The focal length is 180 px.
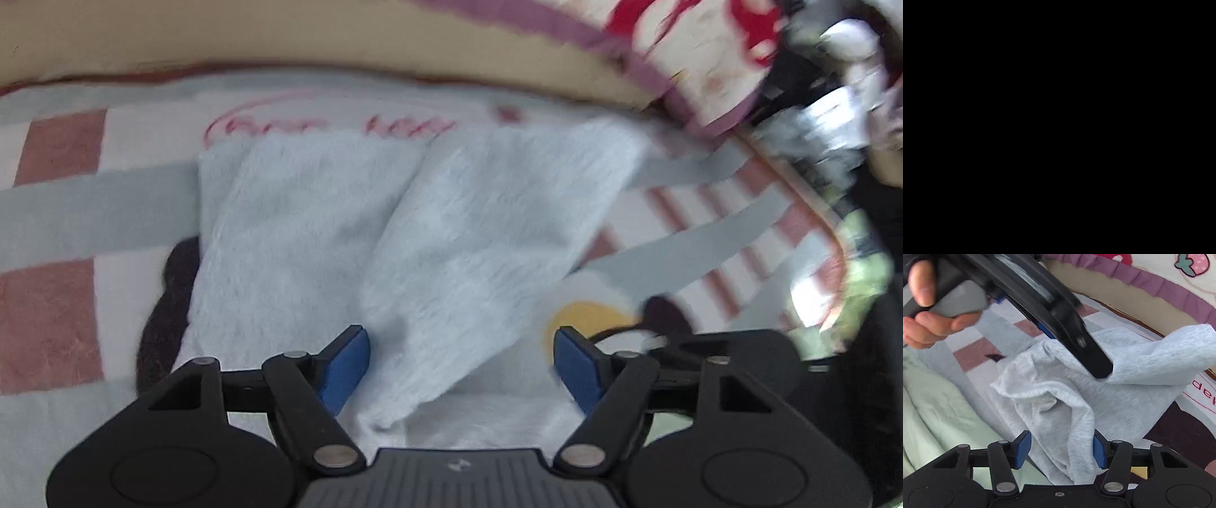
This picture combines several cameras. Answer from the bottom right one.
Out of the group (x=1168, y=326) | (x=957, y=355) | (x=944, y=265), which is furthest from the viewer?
(x=1168, y=326)

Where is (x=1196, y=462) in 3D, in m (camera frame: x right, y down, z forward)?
(0.174, 0.100, 0.167)

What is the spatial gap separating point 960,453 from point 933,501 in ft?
0.121

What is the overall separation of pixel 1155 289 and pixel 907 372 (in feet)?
1.593

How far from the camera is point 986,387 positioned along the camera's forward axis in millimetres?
231

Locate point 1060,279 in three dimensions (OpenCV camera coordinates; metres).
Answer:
(0.004, -0.318, 0.516)

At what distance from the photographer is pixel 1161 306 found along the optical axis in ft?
1.101

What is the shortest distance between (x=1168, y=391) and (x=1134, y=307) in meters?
0.262

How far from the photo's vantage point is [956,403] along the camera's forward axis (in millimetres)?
192

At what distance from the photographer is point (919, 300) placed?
9.5 cm

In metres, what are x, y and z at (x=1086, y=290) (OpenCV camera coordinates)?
(0.076, -0.254, 0.469)

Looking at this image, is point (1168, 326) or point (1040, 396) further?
point (1168, 326)

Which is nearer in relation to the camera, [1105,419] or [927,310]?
[927,310]

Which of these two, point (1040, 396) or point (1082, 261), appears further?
point (1082, 261)

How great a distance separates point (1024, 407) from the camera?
0.638ft

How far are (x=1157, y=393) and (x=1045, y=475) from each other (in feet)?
0.536

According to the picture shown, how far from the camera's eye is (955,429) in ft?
0.528

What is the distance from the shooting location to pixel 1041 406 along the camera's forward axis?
186 mm

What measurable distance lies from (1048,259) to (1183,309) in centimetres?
42.7

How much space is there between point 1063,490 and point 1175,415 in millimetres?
229

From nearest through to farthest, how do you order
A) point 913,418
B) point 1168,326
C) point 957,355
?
point 913,418 → point 957,355 → point 1168,326

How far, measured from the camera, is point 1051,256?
482 mm

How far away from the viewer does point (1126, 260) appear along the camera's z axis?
0.334 m
